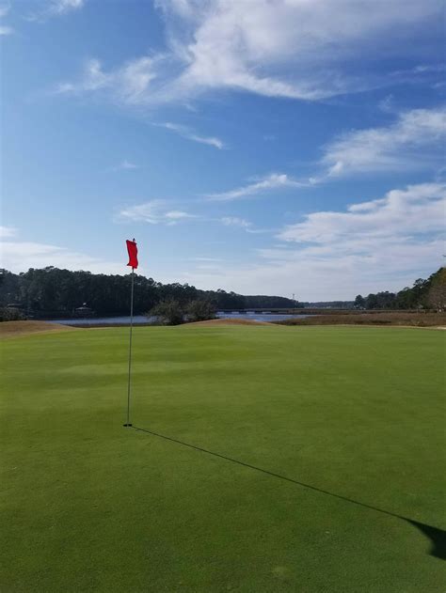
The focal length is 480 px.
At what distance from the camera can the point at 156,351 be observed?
18438 millimetres

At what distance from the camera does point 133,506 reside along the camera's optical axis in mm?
4434

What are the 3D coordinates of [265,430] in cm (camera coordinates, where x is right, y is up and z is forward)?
(62, -196, 694)

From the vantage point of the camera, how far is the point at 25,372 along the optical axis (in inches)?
512

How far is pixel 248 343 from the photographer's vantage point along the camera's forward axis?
22.0 metres

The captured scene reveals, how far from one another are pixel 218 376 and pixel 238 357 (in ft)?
14.0

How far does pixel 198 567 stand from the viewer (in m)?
3.49

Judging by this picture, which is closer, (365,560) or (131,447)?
(365,560)

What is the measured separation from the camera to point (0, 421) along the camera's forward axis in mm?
7520

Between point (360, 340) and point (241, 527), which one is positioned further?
point (360, 340)

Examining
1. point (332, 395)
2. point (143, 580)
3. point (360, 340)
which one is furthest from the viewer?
point (360, 340)

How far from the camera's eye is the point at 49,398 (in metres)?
9.30

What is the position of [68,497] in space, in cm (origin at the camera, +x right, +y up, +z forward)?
(-150, -195, 461)

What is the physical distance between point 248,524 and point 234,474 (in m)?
1.14

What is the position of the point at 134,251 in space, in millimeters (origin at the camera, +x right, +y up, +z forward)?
(-1400, 711, 7508)

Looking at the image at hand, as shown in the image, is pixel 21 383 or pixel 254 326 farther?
pixel 254 326

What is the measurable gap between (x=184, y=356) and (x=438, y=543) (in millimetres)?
13255

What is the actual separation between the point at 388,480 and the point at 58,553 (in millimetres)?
3316

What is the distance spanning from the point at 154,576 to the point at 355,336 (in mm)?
25760

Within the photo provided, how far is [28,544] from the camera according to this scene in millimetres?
3775

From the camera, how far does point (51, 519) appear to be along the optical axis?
4180mm

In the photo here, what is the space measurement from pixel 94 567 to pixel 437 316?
225 feet

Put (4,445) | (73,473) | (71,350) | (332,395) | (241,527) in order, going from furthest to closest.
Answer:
(71,350) > (332,395) > (4,445) > (73,473) > (241,527)
